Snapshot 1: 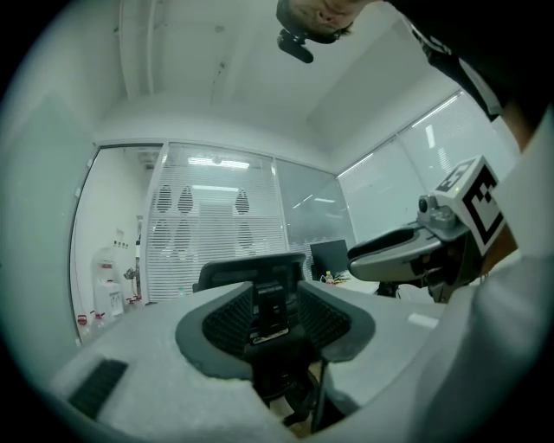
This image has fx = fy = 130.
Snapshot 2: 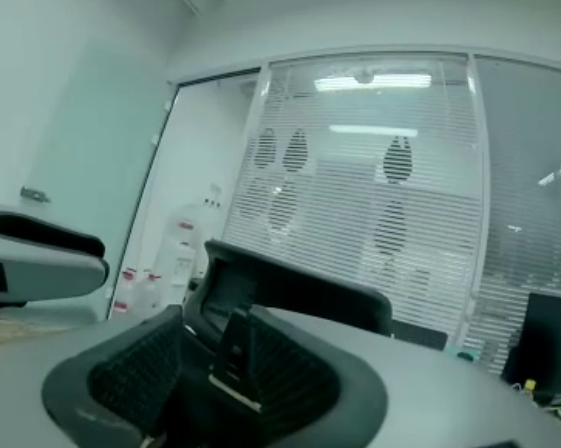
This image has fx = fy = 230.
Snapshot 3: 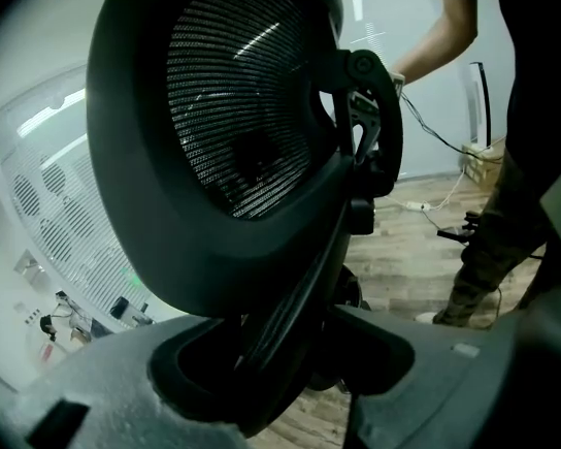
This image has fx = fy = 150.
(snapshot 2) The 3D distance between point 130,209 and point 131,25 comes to 1.7 m.
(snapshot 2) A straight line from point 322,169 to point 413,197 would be 0.5 m long.
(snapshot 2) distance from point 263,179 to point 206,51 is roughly 1.4 m
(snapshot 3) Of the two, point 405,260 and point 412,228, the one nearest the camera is point 405,260.
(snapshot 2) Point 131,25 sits 1.3 m from the camera.
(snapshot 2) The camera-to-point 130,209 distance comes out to 1.7 m.
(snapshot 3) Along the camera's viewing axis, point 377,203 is 1.5 m out.
